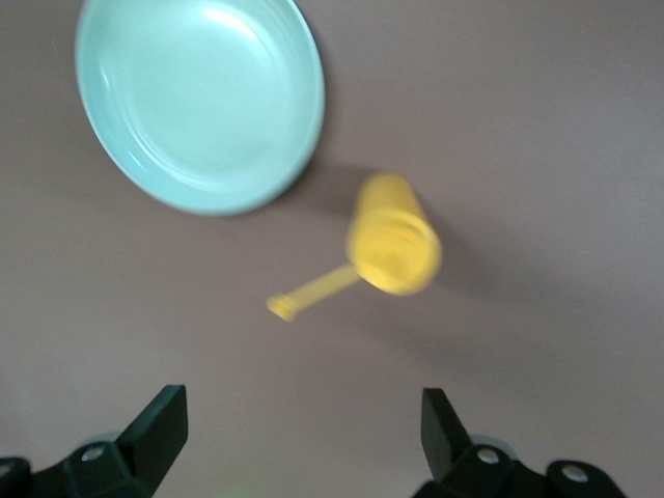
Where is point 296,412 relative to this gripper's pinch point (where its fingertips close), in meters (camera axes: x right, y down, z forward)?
(-0.033, 0.123, 0.289)

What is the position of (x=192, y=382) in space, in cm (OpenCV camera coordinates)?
(-16.1, 14.9, 45.3)

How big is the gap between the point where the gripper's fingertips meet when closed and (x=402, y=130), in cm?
24.4

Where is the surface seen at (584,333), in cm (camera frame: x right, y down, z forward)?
(24.0, 7.9, 38.1)

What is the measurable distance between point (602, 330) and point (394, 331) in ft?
0.643

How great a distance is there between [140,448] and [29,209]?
0.390 m

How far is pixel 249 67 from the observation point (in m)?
0.324

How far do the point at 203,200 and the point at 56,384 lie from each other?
0.322 meters

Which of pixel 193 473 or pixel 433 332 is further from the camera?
pixel 193 473

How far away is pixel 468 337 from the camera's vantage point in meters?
0.395

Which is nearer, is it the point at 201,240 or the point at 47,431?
the point at 201,240

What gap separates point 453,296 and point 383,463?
22.9 centimetres

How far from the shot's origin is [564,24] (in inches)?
11.70

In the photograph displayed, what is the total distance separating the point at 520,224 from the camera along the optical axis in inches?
13.80

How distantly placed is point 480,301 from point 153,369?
1.190 feet

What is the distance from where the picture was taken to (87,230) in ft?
1.310

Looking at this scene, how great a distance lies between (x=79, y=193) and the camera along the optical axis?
38.6 cm

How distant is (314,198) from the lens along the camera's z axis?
36.3cm

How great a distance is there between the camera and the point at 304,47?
0.992 ft

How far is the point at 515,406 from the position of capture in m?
0.419

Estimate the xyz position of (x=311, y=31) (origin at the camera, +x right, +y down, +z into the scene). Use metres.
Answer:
(-0.018, -0.174, 0.316)

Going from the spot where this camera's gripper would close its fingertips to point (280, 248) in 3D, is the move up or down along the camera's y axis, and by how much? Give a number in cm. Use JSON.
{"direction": "up", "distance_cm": 6.2}

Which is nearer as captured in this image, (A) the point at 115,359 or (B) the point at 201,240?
(B) the point at 201,240

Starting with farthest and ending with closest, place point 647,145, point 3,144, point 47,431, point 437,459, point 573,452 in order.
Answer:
point 47,431
point 573,452
point 3,144
point 647,145
point 437,459

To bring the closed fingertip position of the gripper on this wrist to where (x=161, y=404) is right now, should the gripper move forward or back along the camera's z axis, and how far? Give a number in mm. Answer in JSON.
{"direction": "back", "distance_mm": 32}

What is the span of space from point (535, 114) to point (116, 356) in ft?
1.595

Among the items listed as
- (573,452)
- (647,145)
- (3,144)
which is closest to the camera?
(647,145)
